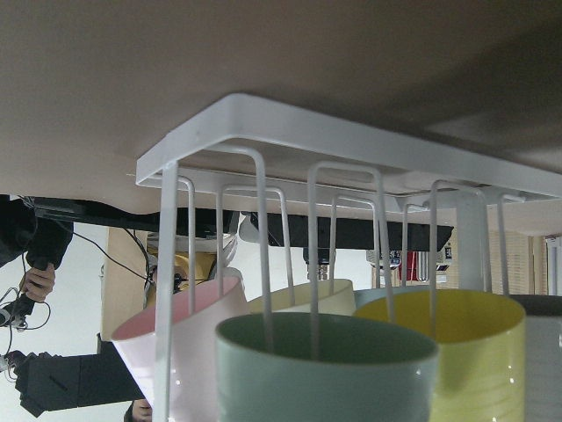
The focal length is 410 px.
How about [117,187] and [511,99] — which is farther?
[117,187]

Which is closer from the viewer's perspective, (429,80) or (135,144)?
(429,80)

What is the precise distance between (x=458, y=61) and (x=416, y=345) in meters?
0.10

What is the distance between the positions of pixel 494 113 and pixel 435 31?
68 mm

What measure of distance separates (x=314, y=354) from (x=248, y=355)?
0.188 feet

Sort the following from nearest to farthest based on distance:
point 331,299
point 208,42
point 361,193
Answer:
1. point 208,42
2. point 331,299
3. point 361,193

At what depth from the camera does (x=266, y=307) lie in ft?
0.52

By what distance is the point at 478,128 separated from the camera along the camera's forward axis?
0.530 feet

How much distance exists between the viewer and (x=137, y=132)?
0.592 ft

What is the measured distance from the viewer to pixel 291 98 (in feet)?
0.44

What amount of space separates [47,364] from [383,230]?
104.3 centimetres

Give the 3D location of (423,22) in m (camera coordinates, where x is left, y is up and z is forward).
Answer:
(-0.031, 0.041, 0.088)

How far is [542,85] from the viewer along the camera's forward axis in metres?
0.12

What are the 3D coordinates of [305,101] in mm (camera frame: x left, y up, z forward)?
(-8, 37, 137)

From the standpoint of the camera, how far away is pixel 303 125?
0.465 ft

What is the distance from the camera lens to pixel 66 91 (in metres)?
0.14

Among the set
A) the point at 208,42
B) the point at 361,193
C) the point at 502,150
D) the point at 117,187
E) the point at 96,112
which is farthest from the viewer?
the point at 117,187

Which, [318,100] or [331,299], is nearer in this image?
[318,100]

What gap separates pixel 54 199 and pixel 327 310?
36.7cm

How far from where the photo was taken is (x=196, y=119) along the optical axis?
0.15 metres

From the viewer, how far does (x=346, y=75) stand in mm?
116

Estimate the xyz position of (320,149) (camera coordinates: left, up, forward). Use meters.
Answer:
(-0.014, 0.023, 0.146)

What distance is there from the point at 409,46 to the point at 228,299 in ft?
0.50
